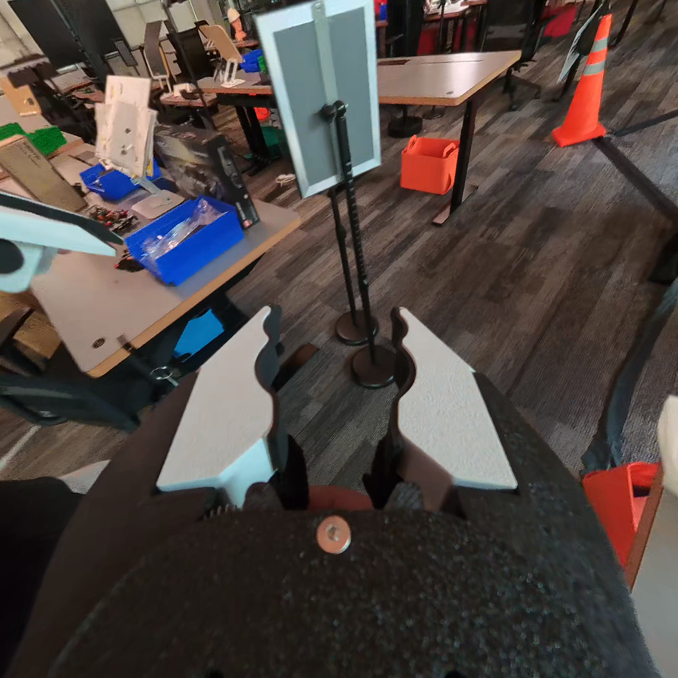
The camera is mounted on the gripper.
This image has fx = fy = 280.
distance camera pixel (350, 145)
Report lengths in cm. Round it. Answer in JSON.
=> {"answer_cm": 69}
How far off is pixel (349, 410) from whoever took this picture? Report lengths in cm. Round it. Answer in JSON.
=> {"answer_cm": 133}
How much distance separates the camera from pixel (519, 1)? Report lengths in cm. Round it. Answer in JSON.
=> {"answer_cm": 250}
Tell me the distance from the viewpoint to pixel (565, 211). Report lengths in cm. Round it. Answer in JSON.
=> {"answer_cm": 190}
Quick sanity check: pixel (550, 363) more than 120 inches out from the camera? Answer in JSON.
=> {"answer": false}
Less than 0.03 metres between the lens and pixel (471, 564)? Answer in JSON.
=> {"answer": false}
